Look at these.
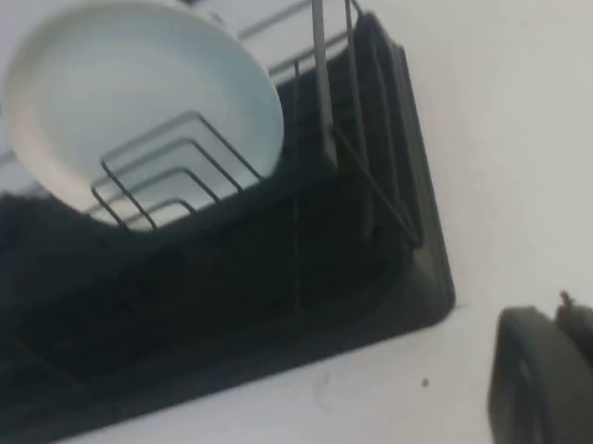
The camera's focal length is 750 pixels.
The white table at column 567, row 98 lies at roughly 0.466 meters from the camera.
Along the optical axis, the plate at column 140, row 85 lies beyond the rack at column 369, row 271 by 0.094 meters.
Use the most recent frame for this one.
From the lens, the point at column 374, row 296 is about 0.389 meters away.
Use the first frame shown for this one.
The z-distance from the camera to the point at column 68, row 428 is 0.481 meters.
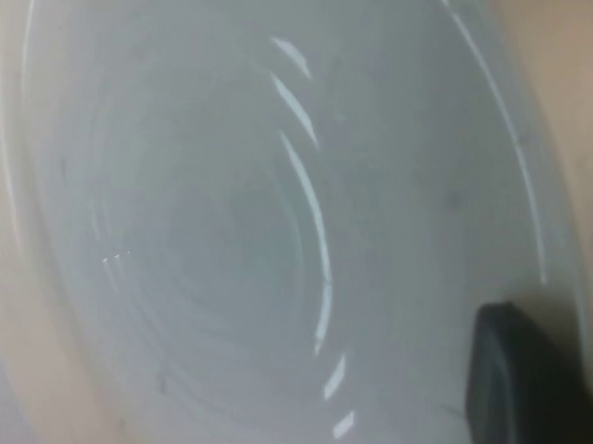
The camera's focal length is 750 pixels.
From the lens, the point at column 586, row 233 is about 0.160 meters away.
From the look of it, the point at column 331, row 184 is 0.157 meters from the camera.
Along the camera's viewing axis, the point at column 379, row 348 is 0.159 meters out.
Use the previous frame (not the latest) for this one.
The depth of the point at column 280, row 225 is 0.460 meters.
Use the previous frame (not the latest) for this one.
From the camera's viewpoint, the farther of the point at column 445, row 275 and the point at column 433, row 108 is the point at column 433, row 108.
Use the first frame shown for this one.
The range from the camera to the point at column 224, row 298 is 0.442 meters.
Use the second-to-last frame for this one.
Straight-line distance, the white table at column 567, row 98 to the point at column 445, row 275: 0.147 meters.
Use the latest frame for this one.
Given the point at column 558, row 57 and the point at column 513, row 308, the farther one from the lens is the point at column 558, row 57.
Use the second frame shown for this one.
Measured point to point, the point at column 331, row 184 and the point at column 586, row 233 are 0.054 meters apart.
